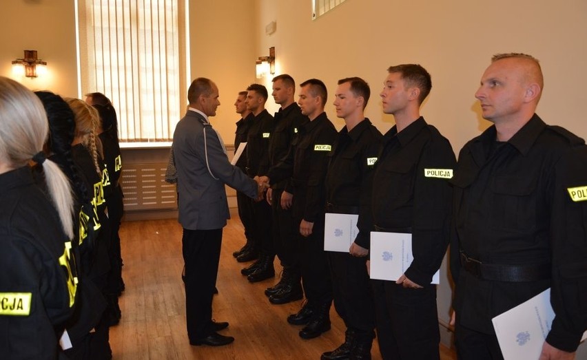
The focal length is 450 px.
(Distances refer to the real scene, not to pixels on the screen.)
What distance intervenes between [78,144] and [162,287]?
2.35 metres

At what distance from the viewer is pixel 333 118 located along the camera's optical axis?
464 centimetres

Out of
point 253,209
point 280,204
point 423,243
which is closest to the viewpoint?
point 423,243

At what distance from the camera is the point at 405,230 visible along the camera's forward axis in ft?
7.48

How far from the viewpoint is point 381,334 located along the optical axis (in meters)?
2.44

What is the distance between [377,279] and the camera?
93.5 inches

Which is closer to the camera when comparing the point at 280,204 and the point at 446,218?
the point at 446,218

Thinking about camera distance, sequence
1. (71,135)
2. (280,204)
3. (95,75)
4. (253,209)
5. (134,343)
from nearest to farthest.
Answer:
(71,135) → (134,343) → (280,204) → (253,209) → (95,75)

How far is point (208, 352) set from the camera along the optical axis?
3.04 m

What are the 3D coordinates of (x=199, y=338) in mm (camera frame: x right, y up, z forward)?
(-649, -1094, 3113)

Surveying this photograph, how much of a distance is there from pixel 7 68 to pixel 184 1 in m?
2.74

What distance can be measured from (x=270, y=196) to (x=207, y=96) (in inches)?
52.3

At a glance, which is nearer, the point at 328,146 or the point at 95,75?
the point at 328,146

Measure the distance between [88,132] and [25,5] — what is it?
5.15 m

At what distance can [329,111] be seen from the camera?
472 centimetres

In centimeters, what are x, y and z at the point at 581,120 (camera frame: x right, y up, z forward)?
(130, 27, 204)

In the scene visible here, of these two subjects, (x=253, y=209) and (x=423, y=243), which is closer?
(x=423, y=243)

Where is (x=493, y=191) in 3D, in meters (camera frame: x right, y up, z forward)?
(0.74, -0.04, 1.67)

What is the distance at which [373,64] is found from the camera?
3785mm

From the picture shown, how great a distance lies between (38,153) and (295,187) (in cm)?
248

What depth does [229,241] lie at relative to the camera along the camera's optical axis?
5914 mm

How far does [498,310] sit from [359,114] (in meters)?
1.63

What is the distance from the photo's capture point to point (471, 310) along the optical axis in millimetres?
1719
